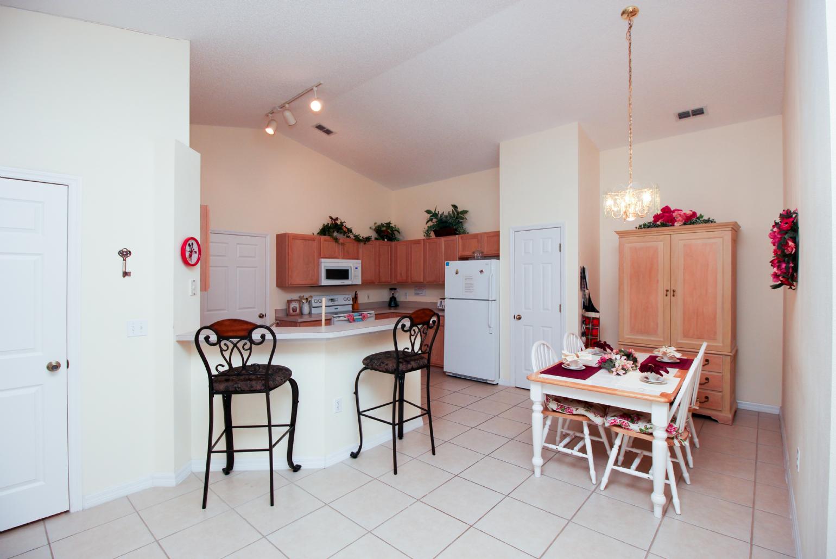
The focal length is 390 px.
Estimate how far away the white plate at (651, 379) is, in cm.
258.1
